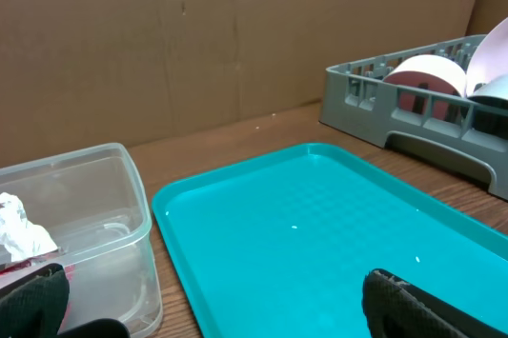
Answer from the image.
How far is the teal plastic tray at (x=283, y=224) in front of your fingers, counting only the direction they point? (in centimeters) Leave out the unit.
23.0
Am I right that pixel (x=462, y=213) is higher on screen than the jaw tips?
yes
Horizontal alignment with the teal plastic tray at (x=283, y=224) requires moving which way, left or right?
right
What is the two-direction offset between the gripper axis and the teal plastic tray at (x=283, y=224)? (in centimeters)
right: 7.8 / down: 14.3
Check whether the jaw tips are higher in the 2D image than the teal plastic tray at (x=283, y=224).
no
